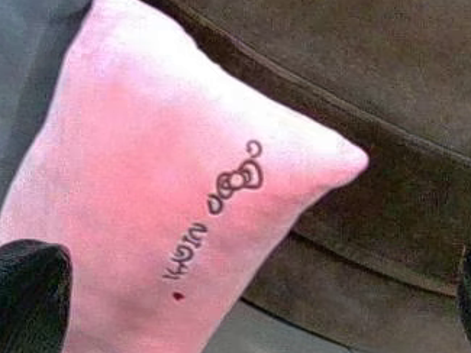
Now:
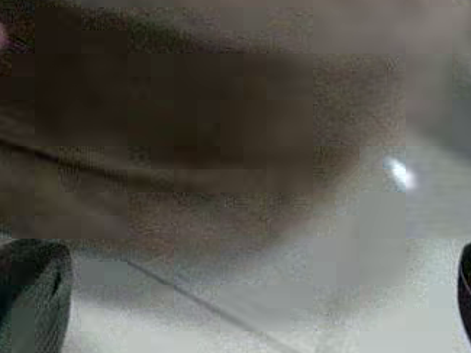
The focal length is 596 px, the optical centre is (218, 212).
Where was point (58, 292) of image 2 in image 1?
on the gripper
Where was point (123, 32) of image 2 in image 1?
[451, 173]
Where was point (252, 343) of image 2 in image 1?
out of view
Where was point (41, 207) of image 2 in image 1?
[306, 292]
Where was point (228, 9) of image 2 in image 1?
out of view
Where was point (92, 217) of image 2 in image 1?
[348, 309]
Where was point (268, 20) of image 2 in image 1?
out of view
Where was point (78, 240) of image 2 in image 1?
[324, 326]
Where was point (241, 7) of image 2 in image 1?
out of view
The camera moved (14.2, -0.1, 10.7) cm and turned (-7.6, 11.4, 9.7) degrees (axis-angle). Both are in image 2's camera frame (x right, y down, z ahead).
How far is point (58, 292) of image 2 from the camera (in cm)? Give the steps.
In image 1: it moves with the camera, so can't triangulate
Depth by eye ≈ 9.9 cm
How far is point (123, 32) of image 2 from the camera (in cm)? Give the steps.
In image 1: (451, 173)
Lens distortion: small
With the camera's turn undone = (451, 173) rotated by (7.6, -11.4, -9.7) degrees = (310, 69)
Disparity in x = 310 − 123 = 187 px
Pixels from centre = 310 − 218 = 92 px
Depth = (focal length × move right − pixels from centre × move ahead) ÷ disparity = (596 × 14.2 − 92 × 10.7) ÷ 187 = (8463.2 − 984.4) ÷ 187 = 7478.8 ÷ 187 = 40.0 cm
